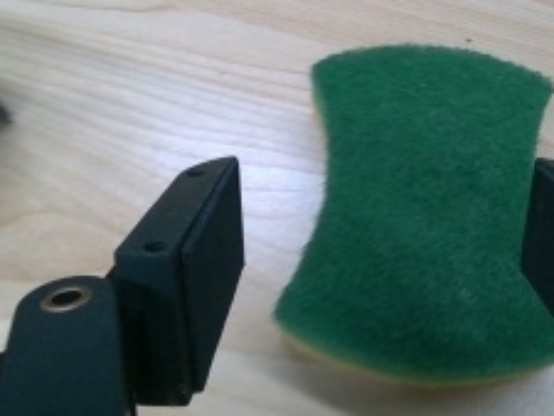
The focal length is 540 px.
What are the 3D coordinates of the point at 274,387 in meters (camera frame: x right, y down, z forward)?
(0.000, 0.051, 0.155)

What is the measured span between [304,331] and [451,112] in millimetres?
74

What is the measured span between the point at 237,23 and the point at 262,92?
36mm

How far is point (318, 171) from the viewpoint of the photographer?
182mm

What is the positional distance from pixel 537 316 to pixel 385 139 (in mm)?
61

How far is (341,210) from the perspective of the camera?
0.471ft

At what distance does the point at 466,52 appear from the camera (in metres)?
0.160

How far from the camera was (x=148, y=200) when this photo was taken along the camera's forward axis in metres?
0.185

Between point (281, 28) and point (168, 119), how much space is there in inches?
2.28

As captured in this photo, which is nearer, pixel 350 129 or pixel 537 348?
pixel 537 348

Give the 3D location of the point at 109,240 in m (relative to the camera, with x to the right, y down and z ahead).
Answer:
(-0.053, 0.010, 0.181)

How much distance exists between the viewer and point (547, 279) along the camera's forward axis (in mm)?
90

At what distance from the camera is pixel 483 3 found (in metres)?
0.204

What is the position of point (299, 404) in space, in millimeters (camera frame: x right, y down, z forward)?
(7, 55, 152)

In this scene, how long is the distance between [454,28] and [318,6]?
0.055 meters

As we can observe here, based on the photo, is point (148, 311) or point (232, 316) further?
point (232, 316)

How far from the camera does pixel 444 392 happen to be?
0.484 feet

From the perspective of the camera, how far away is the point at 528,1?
0.202 metres

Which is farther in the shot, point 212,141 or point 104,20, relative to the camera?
point 104,20

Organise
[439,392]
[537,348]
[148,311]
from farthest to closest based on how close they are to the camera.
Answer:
[439,392] → [537,348] → [148,311]

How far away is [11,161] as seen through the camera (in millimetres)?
198

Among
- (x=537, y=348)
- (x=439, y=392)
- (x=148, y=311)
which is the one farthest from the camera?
(x=439, y=392)

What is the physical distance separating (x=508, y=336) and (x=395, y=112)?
0.068 metres
